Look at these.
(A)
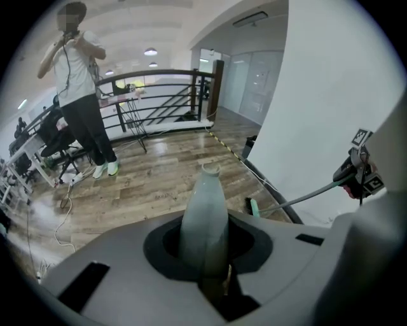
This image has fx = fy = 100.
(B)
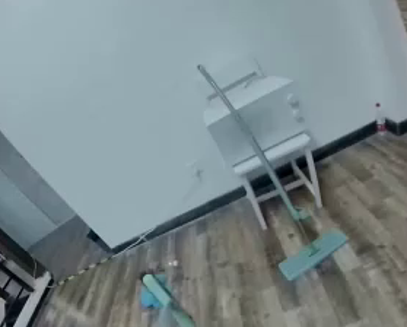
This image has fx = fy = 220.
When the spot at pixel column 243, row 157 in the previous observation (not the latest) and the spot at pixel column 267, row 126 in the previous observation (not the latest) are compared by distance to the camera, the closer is the spot at pixel column 267, row 126 in the previous observation (not the latest).
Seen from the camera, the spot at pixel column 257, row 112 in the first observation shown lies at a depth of 2.65 m.
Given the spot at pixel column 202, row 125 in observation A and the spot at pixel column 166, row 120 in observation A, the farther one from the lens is the spot at pixel column 166, row 120 in observation A.
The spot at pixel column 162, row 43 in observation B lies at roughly 1.22 m from the camera.
